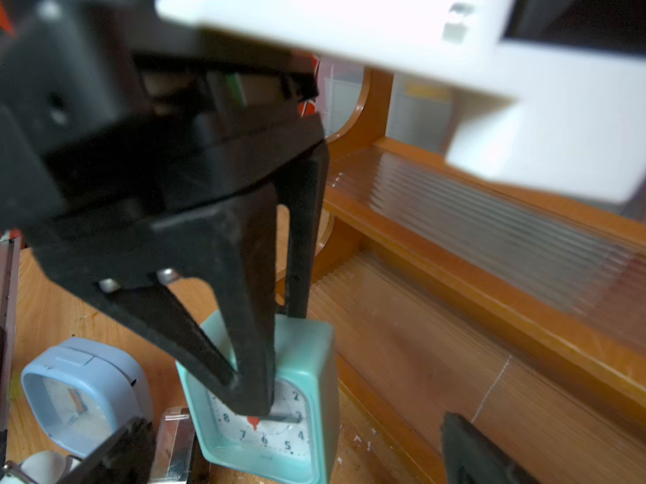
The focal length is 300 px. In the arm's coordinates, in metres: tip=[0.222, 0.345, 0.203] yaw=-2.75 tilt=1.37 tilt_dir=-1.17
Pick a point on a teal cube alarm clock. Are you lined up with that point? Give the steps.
Teal cube alarm clock: at (281, 447)
Where the gripper would land if lowered vertically: (300, 482)
Gap right in the picture ~ -0.007 m
Gap up in the picture ~ 0.011 m
Picture right, in the arm's axes = (cos(yaw), sin(yaw)) = (cos(-2.75), sin(-2.75)) = (-0.924, -0.382)
Picture up, in the arm's axes = (-sin(yaw), cos(yaw)) = (0.382, -0.924)
Move = gap right * picture right + gap up * picture up = -0.007 * (-0.924, -0.382) + 0.011 * (0.382, -0.924) = (0.011, -0.007) m
Goal = tip + move = (0.222, 0.345) + (0.011, -0.007) = (0.233, 0.338) m
Length of the move = sqrt(0.011**2 + (-0.007)**2) = 0.013 m
Lined up (within 0.02 m)? 0.013 < 0.02, so yes
